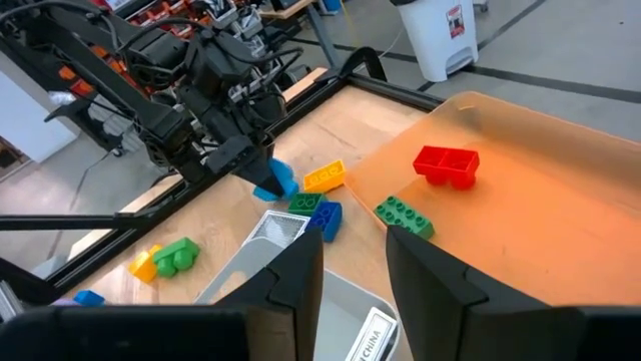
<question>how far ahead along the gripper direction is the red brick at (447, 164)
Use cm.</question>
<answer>About 24.6 cm.</answer>
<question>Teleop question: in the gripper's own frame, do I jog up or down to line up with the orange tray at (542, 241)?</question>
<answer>Down.</answer>
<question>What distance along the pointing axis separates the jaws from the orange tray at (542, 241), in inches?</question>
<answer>About 6.0 in.</answer>
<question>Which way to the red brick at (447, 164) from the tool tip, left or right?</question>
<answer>Right.</answer>
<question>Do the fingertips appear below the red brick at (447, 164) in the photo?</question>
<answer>Yes.</answer>
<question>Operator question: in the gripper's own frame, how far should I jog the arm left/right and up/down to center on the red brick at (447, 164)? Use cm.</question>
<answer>Right 12.8 cm; down 5.2 cm.</answer>
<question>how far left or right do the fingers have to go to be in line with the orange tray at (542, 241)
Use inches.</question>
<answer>Right 7.3 in.</answer>
